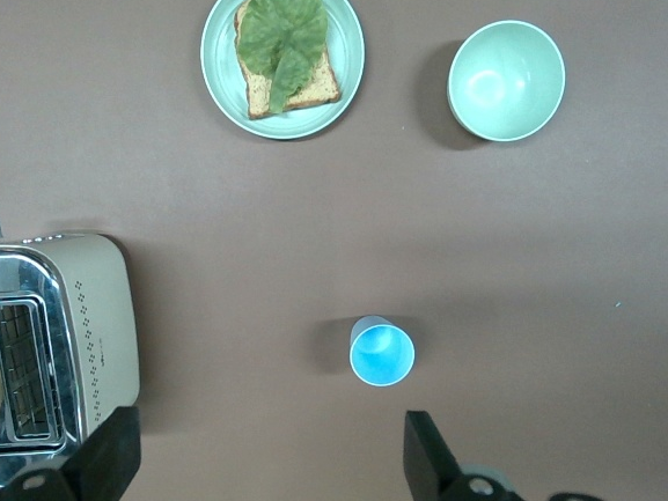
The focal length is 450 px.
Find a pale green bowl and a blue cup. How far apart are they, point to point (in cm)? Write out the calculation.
Pale green bowl: at (507, 72), depth ≈ 55.2 cm
Blue cup: at (381, 350), depth ≈ 60.4 cm
Offset in the image plane ≈ 38.3 cm
Depth offset = 60.4 − 55.2 = 5.2 cm
Straight-line distance = √(offset in the image plane² + depth offset²) = √(38.3² + 5.2²) = 38.7 cm
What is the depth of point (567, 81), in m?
0.569
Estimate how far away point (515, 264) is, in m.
0.604
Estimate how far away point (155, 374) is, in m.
0.628
